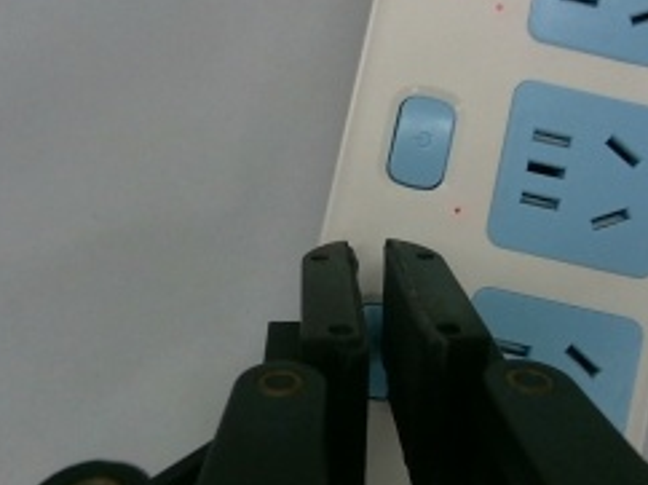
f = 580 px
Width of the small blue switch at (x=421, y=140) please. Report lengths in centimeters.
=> I'd estimate 1.1 centimeters.
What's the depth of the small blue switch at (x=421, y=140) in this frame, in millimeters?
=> 115 millimeters, roughly.
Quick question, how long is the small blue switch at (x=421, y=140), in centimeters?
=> 1.8 centimeters or so.
